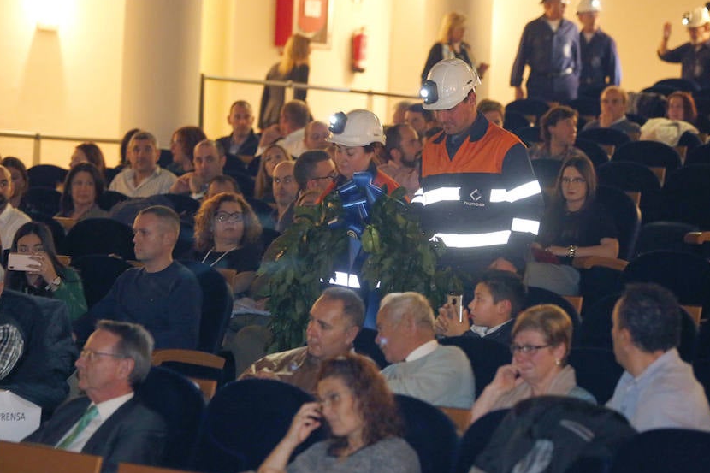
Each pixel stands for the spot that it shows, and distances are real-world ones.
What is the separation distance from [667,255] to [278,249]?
82.3 inches

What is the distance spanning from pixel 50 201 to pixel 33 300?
6.49 m

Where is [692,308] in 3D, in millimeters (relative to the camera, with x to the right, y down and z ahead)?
(1547, 329, 10146)

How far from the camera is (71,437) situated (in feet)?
25.9

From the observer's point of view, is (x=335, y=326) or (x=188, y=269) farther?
(x=188, y=269)

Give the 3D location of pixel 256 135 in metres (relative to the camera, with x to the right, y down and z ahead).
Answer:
(-0.90, -0.92, 20.12)

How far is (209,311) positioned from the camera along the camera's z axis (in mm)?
10676

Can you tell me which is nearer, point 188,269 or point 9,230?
point 188,269

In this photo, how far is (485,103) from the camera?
59.7ft

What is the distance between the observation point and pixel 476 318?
9.16 m

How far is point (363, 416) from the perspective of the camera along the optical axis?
22.4 feet

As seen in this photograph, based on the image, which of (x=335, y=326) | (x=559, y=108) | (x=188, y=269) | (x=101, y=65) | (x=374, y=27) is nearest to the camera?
(x=335, y=326)

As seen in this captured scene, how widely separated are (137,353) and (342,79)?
22166 mm

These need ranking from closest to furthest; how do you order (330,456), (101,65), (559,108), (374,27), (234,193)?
(330,456), (234,193), (559,108), (101,65), (374,27)

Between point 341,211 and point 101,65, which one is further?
point 101,65

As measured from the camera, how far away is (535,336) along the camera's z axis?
747cm

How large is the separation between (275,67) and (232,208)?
10306 mm

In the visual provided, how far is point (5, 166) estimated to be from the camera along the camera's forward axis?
15.5 m

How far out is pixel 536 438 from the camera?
246 inches

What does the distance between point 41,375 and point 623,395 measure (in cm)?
288

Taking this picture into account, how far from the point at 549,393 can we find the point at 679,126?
11.5 m

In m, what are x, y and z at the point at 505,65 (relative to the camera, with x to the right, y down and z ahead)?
(2.19, -2.49, 32.25)

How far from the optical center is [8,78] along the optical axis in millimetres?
23743
